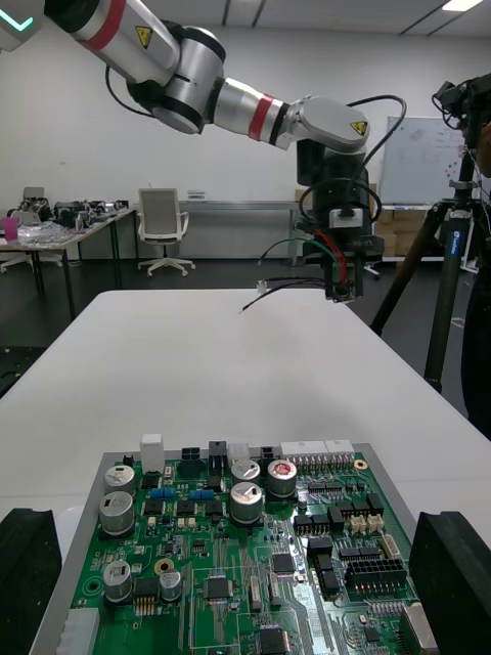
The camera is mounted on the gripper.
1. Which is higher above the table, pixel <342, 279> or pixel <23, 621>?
It's pixel <23, 621>.
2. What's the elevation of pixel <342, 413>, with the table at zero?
Its height is 0 millimetres.
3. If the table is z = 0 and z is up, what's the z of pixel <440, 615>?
Its height is 234 millimetres.
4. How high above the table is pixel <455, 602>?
Its height is 243 millimetres.
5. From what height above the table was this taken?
The camera is at 319 millimetres.
